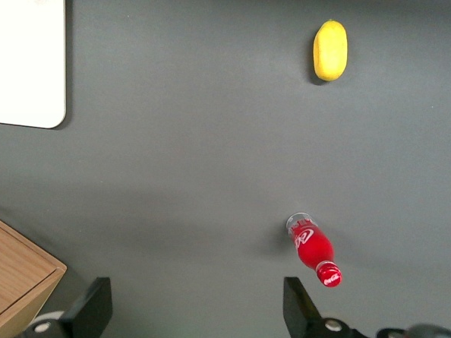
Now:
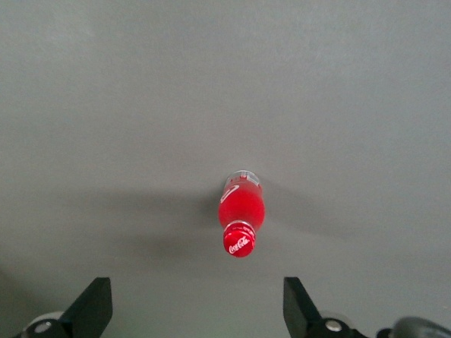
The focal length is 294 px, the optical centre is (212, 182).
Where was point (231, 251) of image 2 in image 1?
[326, 283]
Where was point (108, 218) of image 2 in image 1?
[186, 242]
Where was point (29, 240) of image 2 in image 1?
[113, 255]
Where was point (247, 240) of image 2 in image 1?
[337, 276]
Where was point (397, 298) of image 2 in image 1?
[407, 317]
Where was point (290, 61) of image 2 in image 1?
[347, 136]
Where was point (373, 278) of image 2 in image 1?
[390, 301]
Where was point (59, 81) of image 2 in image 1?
[163, 132]
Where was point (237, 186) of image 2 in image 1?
[311, 230]
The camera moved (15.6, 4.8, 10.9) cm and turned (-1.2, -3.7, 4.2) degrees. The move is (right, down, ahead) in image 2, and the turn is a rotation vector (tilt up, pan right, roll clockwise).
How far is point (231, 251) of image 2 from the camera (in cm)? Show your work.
Same point in image 1: (326, 283)
Lens distortion: small
Corrected for the turn = (326, 283) rotated by (1.2, 3.7, -4.2) degrees = (355, 269)
Shift in x = 355 − 231 = 124 px
Pixels from centre = 355 − 212 = 143 px
Depth = (focal length × move right − pixels from centre × move ahead) / shift = (294 × 15.6 − 143 × 10.9) / 124 = (4586.4 − 1558.7) / 124 = 3027.7 / 124 = 24.4 cm
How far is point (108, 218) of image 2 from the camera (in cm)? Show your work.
Same point in image 1: (186, 242)
Lens distortion: small
Corrected for the turn = (186, 242) rotated by (1.2, 3.7, -4.2) degrees = (209, 236)
Shift in x = 209 − 108 = 101 px
Pixels from centre = 209 − 212 = -3 px
Depth = (focal length × move right − pixels from centre × move ahead) / shift = (294 × 15.6 − (-3) × 10.9) / 101 = (4586.4 − (-32.7)) / 101 = 4619.1 / 101 = 45.7 cm
